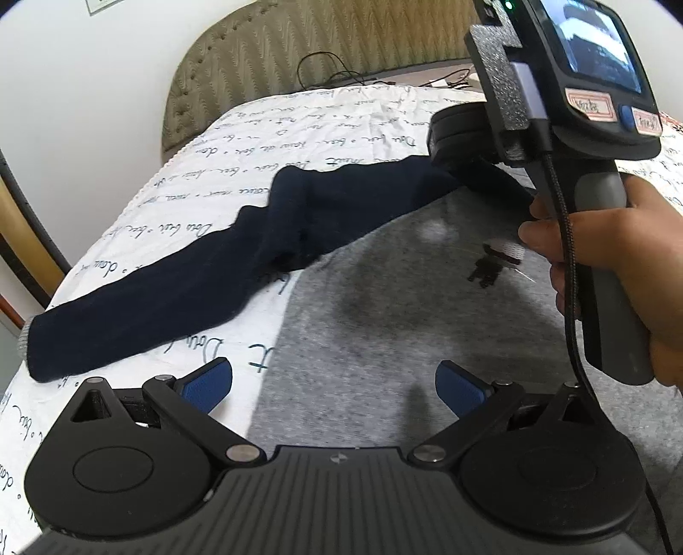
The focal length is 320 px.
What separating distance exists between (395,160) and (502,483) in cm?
37.1

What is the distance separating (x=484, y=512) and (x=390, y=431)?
0.388ft

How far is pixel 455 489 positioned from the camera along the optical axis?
0.048m

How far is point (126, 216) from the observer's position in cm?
37.6

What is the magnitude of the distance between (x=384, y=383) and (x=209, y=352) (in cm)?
12.1

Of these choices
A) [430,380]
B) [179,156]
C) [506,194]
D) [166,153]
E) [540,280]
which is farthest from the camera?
[166,153]

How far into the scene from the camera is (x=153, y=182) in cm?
44.5

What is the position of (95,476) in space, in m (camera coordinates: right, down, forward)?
(-0.048, 0.038, 0.041)

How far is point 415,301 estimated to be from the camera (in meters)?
0.209

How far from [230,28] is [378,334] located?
0.883 metres

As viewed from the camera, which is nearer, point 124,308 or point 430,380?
point 430,380

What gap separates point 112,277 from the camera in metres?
0.282

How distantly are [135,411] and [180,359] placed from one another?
0.439 feet

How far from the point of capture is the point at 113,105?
571mm

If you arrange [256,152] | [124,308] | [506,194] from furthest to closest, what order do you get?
[256,152]
[506,194]
[124,308]

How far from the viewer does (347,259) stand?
0.241 m

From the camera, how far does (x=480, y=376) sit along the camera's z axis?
0.543 ft

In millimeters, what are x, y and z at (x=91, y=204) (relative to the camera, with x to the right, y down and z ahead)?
(-682, -225, 668)

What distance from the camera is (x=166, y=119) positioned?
2.202 ft

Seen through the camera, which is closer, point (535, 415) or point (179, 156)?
point (535, 415)

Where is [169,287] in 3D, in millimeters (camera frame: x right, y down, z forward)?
(-147, 2, 253)

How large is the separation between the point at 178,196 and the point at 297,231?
0.239 meters

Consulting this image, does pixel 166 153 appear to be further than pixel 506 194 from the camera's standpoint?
Yes
